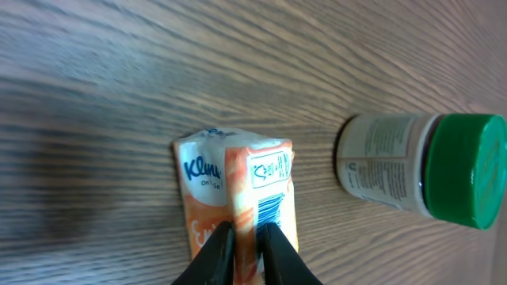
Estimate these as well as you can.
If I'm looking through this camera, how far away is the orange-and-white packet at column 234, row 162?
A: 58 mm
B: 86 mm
B
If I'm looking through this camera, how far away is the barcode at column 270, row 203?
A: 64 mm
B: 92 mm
B
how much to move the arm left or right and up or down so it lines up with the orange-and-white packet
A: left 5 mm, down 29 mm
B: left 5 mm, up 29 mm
B
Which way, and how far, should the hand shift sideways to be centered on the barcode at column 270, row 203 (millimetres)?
right 7 mm
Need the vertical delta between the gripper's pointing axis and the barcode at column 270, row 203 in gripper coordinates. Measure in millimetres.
up 13 mm
